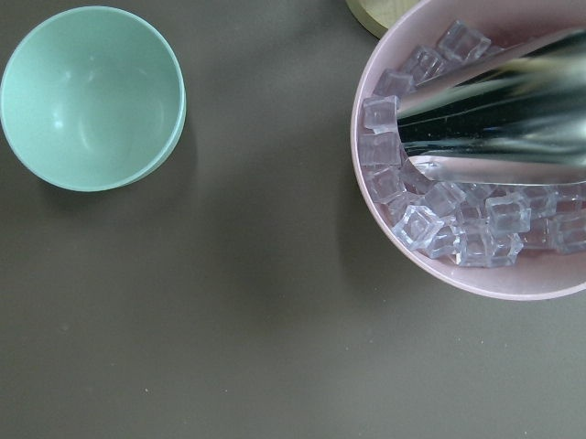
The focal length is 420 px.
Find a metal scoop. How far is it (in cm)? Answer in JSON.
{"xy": [501, 119], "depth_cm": 25.2}
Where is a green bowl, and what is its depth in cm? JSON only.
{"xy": [92, 89], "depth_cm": 34.6}
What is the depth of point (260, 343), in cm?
34.6
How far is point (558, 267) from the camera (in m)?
0.276
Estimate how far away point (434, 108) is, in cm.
26.6
